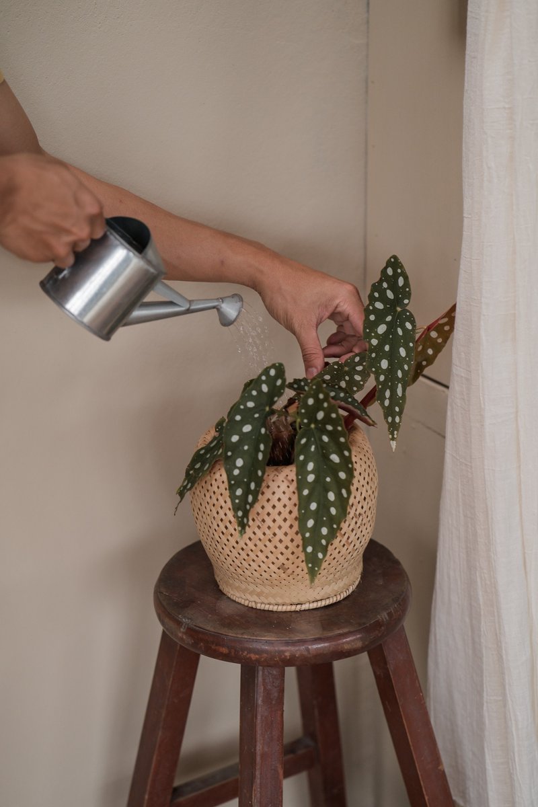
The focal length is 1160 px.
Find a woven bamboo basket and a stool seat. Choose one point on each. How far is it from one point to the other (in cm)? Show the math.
Woven bamboo basket: pixel (280, 540), depth: about 136.7 cm
Stool seat: pixel (280, 630), depth: about 139.7 cm
Difference in the image plane: about 11.2 cm
Depth difference = 139.7 - 136.7 = 3.0 cm
Distance = sqrt(difference in the image plane^2 + depth difference^2) = sqrt(11.2^2 + 3.0^2) = 11.6 cm
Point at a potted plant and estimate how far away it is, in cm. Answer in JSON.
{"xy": [308, 463], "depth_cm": 131.2}
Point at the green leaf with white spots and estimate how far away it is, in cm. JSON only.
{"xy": [321, 473], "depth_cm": 131.2}
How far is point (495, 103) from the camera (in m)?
1.282
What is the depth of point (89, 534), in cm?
178.2
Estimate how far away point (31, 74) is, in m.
1.573
